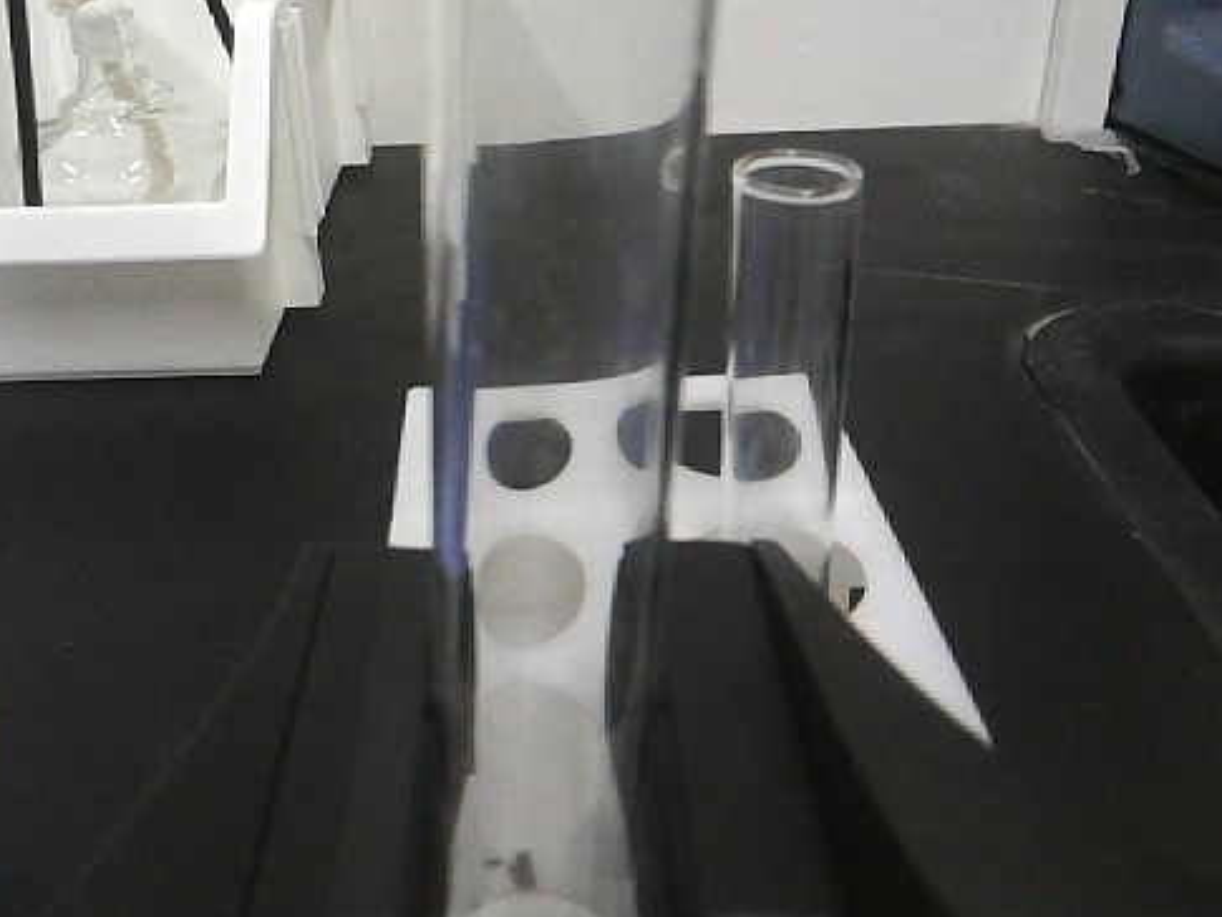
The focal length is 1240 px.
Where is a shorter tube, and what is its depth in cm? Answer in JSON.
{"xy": [797, 200], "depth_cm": 14.3}
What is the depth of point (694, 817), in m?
0.079
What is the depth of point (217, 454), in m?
0.366
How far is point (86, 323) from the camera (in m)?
0.391
